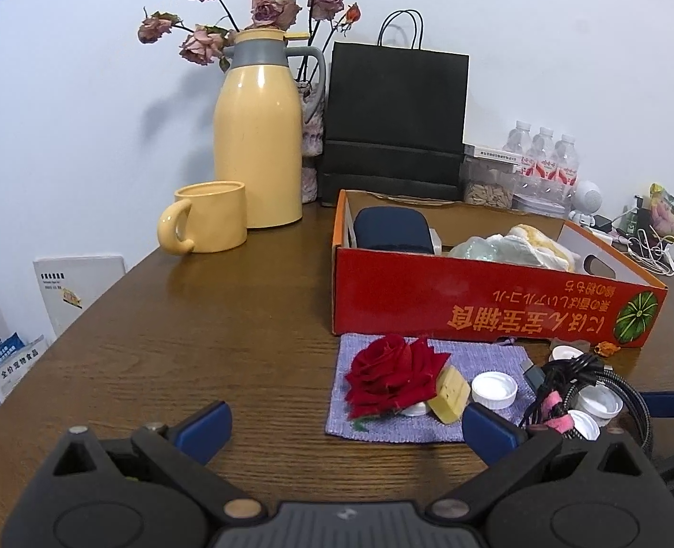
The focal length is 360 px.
The spot at [401, 186] — depth (centimeters)? Leave out the unit. -> 63.7
For this image, determine the depth of the spot at [170, 318]. (in centimeters) Leave out the unit. -> 28.3
Distance from the spot at [355, 37] to the spot at [170, 318] (centimeters)? Leave out the unit. -> 66.0
Depth of the spot at [598, 363] from the viewer (centimeters)? Leave out the unit. -> 17.9
Please determine how far apart the spot at [320, 30] and the spot at [598, 363] are. (in centimeters) Leave out the unit. -> 74.8
Find the distance between the spot at [404, 488] and the spot at [197, 433]. (in centimeters) Leave out the unit. -> 10.5
The spot at [197, 433] or the spot at [404, 488], which one's closer? -> spot at [197, 433]
